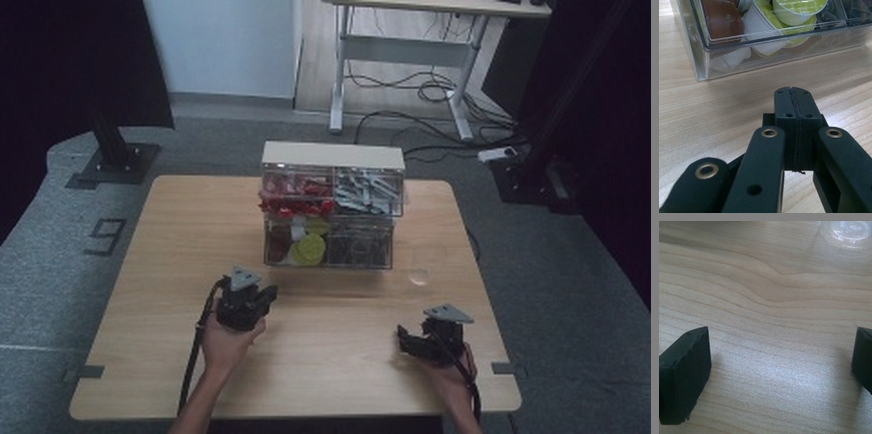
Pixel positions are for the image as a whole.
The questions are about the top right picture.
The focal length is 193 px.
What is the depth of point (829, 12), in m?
0.178
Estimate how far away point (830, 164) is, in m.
0.065
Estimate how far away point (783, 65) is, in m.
0.246
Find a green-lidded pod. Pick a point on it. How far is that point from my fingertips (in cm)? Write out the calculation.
Where the fingertips would meet: pixel (795, 109), depth ~ 11.2 cm
Green-lidded pod: pixel (798, 10), depth ~ 16.3 cm
Forward = object depth - fingertip depth = 16.3 - 11.2 = 5.1 cm
Right of the fingertips ~ 0.8 cm
Down from the fingertips ~ -8.4 cm
Straight-line distance = sqrt(forward**2 + right**2 + down**2) = sqrt(5.1**2 + 0.8**2 + (-8.4)**2) = 9.9 cm
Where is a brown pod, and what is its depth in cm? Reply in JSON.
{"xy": [724, 18], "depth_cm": 14.5}
